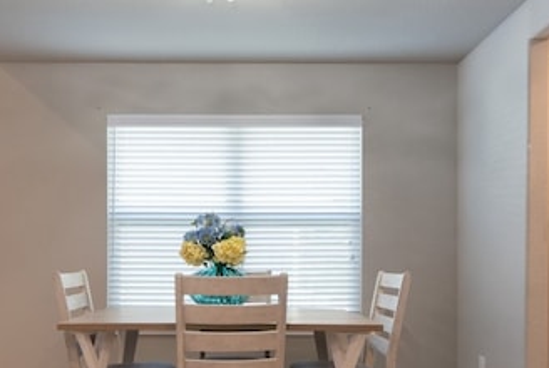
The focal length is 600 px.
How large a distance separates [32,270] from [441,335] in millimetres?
2899

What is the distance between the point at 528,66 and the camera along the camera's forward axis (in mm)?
3398

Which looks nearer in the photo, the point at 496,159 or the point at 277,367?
the point at 277,367

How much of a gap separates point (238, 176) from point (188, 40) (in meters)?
0.98

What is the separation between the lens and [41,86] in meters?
4.24

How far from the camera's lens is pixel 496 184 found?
12.2ft

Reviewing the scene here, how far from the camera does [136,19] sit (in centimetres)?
355

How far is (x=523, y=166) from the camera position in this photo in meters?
3.39

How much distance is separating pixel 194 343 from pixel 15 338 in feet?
7.57

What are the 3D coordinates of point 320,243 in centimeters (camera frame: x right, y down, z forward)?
(32, 43, 429)

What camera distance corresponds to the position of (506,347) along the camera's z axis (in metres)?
3.43

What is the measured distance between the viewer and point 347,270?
14.0 feet

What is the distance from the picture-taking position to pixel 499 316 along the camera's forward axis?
3557mm

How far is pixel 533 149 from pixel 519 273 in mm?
671

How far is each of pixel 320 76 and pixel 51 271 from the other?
2345 millimetres

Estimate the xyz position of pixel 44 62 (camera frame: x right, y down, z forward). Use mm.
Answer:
(-1623, -844, 4254)

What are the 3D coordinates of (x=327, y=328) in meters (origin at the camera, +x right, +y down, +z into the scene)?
(0.22, 0.62, 2.51)

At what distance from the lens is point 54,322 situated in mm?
3998

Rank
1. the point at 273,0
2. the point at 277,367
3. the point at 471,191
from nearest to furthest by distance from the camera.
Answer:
the point at 277,367 < the point at 273,0 < the point at 471,191

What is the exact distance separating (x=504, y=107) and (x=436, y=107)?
783 mm

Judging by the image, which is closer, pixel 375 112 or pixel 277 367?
pixel 277 367

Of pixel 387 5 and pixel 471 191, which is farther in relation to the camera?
pixel 471 191

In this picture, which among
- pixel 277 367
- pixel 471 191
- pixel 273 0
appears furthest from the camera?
pixel 471 191
